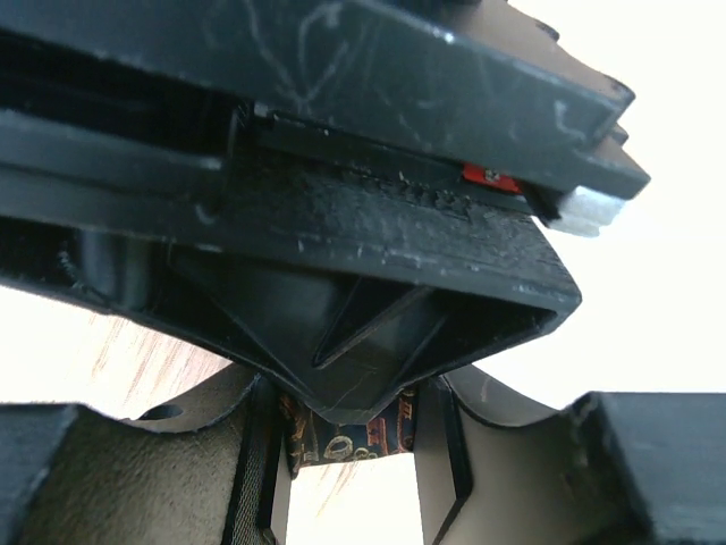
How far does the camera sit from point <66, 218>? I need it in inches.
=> Around 1.7 inches.
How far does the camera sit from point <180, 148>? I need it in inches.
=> Around 1.6 inches.
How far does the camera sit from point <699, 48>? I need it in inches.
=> Around 5.9 inches.
